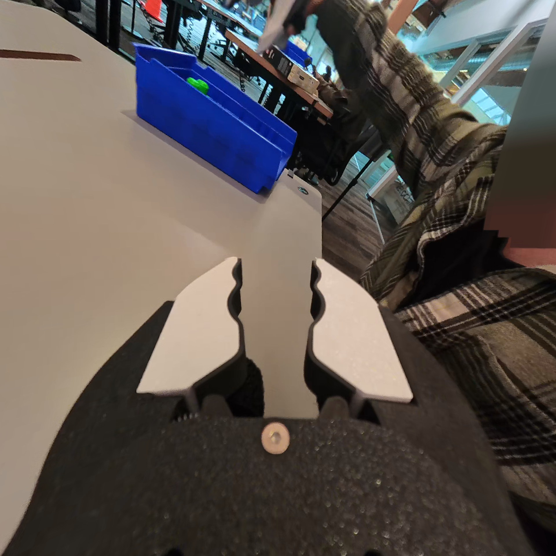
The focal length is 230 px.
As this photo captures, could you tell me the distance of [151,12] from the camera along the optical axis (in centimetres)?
389.2

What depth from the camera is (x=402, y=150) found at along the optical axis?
1.543ft

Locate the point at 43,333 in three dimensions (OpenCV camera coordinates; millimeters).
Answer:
(-175, 42, 174)

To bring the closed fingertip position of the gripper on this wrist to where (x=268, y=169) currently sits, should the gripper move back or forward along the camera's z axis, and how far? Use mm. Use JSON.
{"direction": "forward", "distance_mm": 299}

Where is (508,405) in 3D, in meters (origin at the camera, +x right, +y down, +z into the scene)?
(0.205, 0.113, 0.207)

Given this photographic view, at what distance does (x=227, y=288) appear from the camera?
0.100 metres

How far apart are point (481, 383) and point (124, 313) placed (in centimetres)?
34.5

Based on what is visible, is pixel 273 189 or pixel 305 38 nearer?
pixel 273 189

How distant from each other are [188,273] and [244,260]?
0.289ft

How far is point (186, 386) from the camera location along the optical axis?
0.062 m

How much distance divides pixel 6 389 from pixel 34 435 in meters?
0.035

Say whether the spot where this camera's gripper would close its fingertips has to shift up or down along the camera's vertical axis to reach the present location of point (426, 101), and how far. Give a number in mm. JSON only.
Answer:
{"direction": "up", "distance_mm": 318}

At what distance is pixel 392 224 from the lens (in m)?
3.897

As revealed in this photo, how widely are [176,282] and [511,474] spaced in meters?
0.361

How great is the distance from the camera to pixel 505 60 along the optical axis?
112.09 inches

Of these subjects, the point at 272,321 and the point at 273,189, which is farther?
the point at 273,189

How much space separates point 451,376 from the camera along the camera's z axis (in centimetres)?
25.3

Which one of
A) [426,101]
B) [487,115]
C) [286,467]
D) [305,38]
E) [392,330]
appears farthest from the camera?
[305,38]

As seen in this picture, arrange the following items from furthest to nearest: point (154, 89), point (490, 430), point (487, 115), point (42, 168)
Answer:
point (487, 115) > point (154, 89) > point (42, 168) > point (490, 430)

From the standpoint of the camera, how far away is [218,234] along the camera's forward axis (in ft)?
1.138

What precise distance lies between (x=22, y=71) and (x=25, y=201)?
288mm

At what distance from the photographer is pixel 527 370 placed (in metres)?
0.205

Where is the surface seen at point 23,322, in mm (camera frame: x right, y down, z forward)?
(-188, 33, 172)

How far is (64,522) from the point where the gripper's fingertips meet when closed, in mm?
121

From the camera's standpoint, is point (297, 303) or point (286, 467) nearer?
point (286, 467)

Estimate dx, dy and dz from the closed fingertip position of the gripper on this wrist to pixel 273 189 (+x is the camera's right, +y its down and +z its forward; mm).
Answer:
(-10, -198, 405)
